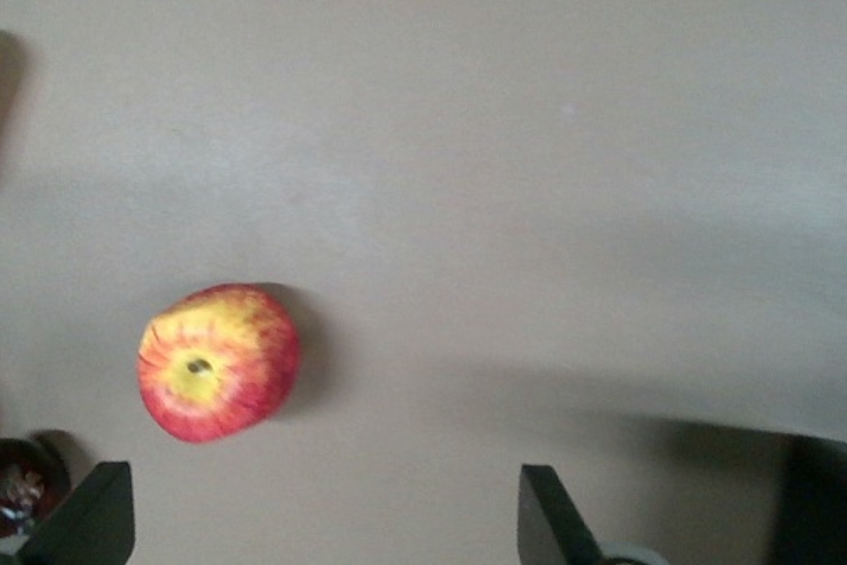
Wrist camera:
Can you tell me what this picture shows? A red-and-yellow apple sits on a plain greyish surface, with a dark maroon round object at the left edge, a black object at the lower right, and two dark gripper fingers at the bottom.
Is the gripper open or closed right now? The gripper is open, with its two fingers spread well apart.
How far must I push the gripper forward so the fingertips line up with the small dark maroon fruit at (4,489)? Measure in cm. 16 centimetres
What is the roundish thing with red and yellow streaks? It is an apple.
